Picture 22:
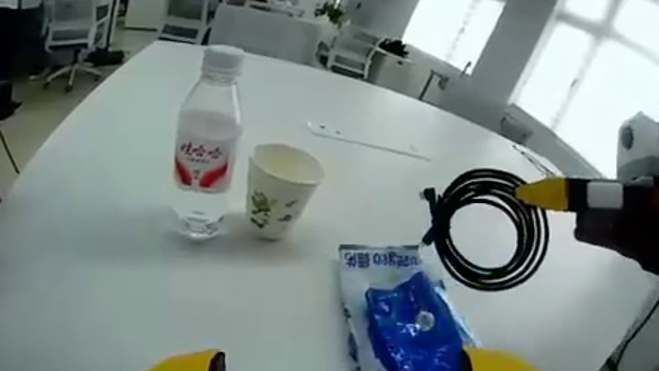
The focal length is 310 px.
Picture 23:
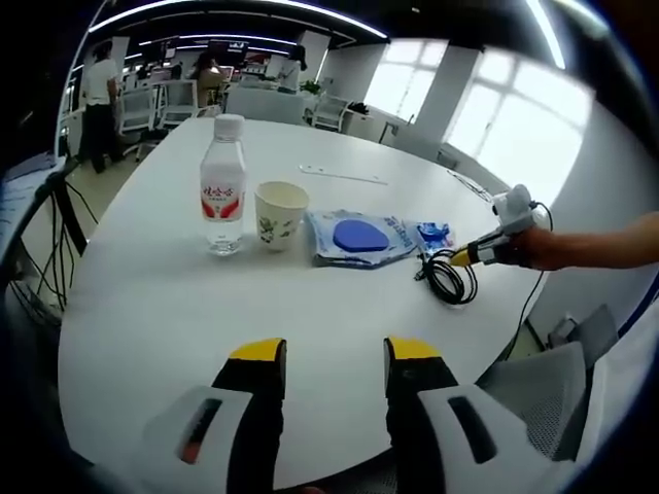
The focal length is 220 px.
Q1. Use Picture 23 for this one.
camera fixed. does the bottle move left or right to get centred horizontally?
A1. right

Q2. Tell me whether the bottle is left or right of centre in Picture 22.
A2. left

